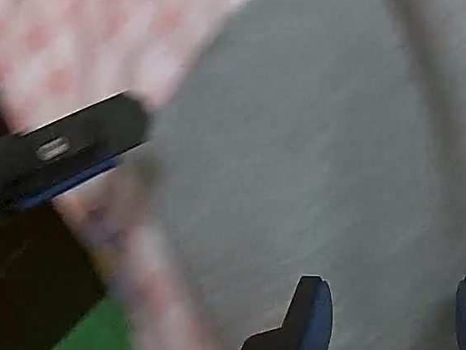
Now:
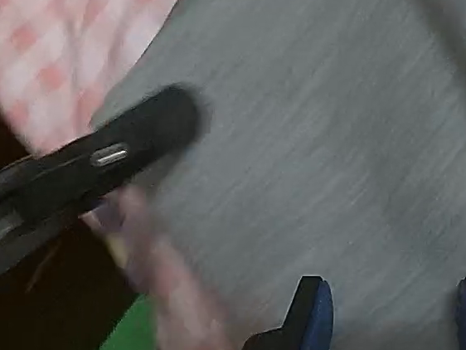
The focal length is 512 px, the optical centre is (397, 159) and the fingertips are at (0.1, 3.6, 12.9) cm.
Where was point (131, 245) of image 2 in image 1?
[122, 261]
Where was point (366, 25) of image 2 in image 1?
[374, 94]
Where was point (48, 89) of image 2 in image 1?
[56, 92]
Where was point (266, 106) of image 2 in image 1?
[274, 154]
